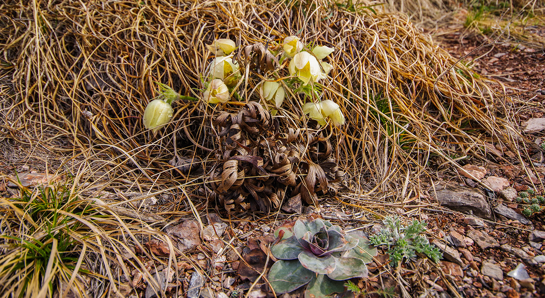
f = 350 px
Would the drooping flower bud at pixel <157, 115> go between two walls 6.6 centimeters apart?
yes

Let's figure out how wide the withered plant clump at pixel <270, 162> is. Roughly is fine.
15 centimeters

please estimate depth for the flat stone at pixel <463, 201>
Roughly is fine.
42 centimeters

